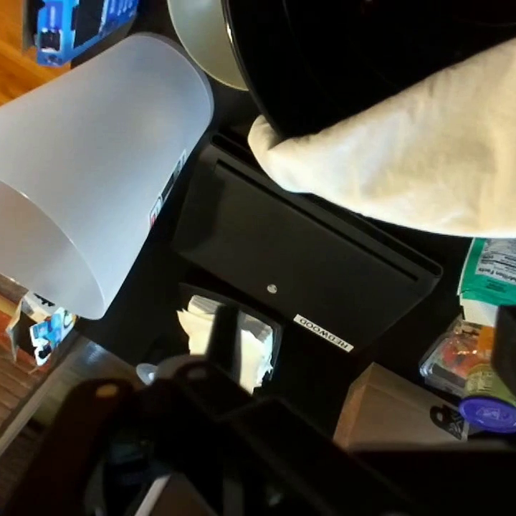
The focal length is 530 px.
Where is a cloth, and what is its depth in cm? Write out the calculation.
Location: (477, 156)
Endpoints: (486, 51), (489, 237)
Span in the image = sqrt((489 - 486)^2 + (237 - 51)^2) = 186 px
Actual span: about 12.1 cm
Distance from the camera = focal length * actual span / span in the image = 530 * 12.1 / 186 = 34.5 cm
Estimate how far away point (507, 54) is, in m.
0.330
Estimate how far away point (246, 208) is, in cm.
81.3
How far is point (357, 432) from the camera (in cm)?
87.6
